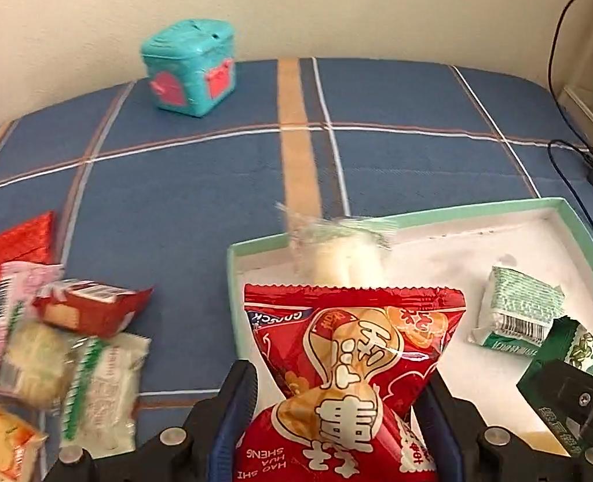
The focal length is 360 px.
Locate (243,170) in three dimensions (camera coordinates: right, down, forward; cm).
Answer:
(-4.5, -6.0, 29.4)

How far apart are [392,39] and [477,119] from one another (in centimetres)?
17.6

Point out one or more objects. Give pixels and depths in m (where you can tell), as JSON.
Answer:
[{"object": "pink packet", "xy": [17, 285]}, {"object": "teal box", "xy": [188, 71], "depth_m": 0.299}, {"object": "blue plaid tablecloth", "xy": [420, 152], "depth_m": 0.312}, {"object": "clear-wrapped pale cake", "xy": [35, 361]}, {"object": "flat red packet", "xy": [11, 251]}, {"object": "red biscuit packet", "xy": [92, 306], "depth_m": 0.188}]

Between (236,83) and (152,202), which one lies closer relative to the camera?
(152,202)

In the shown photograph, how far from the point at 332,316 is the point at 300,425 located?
0.104 ft

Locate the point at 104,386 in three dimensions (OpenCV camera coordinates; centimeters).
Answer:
(-12.0, 8.4, 18.1)

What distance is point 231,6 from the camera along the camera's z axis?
0.380 metres

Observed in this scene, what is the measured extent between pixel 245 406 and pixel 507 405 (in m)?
0.188

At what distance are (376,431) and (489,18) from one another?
1.816 feet

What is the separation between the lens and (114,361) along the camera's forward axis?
0.189 metres

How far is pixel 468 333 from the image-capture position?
0.703ft

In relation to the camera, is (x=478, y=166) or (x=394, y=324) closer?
(x=394, y=324)

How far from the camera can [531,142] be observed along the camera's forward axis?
344mm

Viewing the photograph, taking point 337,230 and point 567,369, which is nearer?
point 567,369

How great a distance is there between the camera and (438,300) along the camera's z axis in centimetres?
9.8

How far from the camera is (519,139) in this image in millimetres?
342

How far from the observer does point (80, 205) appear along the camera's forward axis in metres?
0.279

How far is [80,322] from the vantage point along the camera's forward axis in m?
0.187
